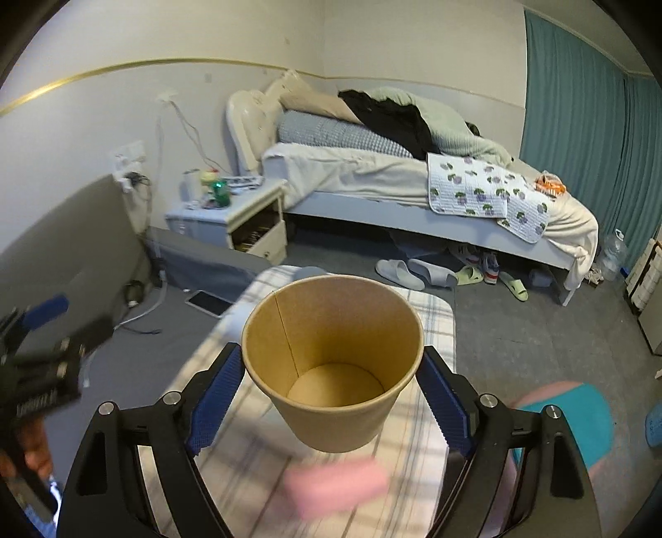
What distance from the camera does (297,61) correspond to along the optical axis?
1529 millimetres

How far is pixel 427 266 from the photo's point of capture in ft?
4.036

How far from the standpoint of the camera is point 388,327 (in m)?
0.132

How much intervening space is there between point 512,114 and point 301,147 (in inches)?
85.25

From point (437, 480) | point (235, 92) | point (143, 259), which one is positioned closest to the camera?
point (437, 480)

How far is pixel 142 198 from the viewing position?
797 millimetres

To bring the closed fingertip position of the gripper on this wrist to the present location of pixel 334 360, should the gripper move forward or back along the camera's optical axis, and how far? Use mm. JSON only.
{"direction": "forward", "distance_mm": 33}

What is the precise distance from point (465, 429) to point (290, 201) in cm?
135.1

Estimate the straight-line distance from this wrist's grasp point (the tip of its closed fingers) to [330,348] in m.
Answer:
0.029

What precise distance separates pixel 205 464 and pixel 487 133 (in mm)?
2873

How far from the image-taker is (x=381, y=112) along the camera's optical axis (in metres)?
1.194

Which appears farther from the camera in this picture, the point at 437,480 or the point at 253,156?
the point at 253,156

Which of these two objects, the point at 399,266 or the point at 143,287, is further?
the point at 399,266

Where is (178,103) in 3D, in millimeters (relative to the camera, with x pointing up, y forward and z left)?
(783, 788, 681)

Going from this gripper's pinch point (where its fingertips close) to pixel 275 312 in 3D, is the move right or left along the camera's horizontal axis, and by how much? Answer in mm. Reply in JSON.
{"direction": "left", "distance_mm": 30}

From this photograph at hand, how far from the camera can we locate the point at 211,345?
37.5cm

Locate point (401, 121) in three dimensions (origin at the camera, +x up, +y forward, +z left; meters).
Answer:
(0.869, 1.179, -0.387)

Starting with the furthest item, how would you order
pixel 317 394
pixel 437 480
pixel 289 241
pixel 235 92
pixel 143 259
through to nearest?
pixel 289 241
pixel 235 92
pixel 143 259
pixel 437 480
pixel 317 394

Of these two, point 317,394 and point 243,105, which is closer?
point 317,394

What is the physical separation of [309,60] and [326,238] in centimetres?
173.2

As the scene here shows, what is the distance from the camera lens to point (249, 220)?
121.6 cm

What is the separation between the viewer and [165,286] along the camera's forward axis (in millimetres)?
765

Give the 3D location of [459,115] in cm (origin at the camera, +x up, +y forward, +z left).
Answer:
(121.8, 144.6, -95.7)

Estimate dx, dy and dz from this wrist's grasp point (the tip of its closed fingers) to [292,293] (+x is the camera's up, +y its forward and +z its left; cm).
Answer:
(2.9, 0.4, 2.1)

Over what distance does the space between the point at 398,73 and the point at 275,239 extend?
2.068 metres

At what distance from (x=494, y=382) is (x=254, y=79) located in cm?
204.9

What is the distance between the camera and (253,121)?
1.173 meters
